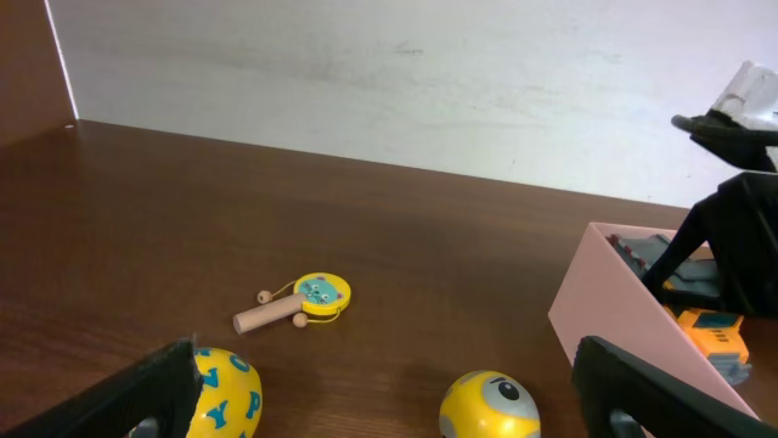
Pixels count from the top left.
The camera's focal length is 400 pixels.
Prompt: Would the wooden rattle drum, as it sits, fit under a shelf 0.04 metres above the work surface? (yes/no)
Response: Yes.

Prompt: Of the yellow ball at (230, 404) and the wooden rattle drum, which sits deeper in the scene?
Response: wooden rattle drum

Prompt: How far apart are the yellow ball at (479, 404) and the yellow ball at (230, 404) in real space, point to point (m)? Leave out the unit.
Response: 0.14

